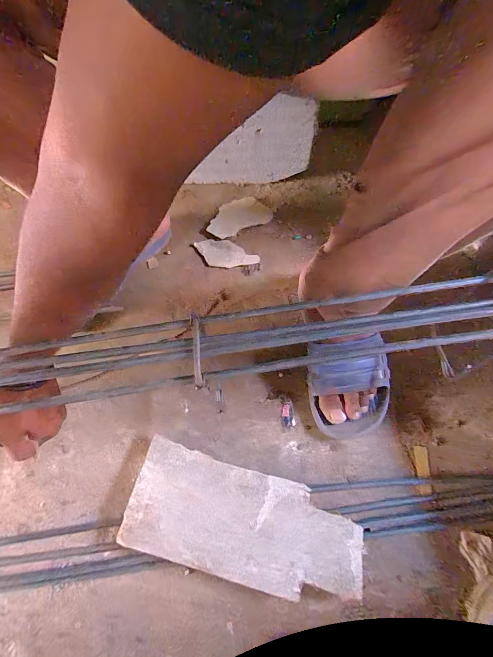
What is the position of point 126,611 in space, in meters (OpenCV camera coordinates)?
(-0.130, 0.308, 0.332)

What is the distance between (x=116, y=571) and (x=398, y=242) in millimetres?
450

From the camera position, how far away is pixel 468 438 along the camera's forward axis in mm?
398

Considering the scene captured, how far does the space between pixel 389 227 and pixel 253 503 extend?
319 millimetres

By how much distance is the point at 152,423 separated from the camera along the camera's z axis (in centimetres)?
41.2

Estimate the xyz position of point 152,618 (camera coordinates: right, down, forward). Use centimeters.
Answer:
(-10.2, 31.4, 33.1)

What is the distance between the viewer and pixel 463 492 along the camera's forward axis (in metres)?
0.375

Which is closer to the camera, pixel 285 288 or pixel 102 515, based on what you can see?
pixel 102 515

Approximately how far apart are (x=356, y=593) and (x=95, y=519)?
304 millimetres

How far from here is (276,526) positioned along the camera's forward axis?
33.8cm

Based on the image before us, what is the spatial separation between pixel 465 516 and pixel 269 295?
0.382 m

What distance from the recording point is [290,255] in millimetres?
542

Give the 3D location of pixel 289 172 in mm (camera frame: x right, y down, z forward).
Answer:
(84, -307, 601)

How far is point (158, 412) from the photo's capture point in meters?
0.419

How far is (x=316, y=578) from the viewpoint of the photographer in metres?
0.315

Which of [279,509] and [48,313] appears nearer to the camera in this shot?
[48,313]

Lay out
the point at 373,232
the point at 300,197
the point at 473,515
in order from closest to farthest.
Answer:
the point at 373,232, the point at 473,515, the point at 300,197

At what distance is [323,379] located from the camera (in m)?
0.391

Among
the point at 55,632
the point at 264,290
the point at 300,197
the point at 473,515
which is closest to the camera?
the point at 55,632

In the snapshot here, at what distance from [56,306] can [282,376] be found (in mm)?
286

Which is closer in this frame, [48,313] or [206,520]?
[48,313]

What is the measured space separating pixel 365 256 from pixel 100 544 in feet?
1.415

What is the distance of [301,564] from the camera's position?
321 millimetres
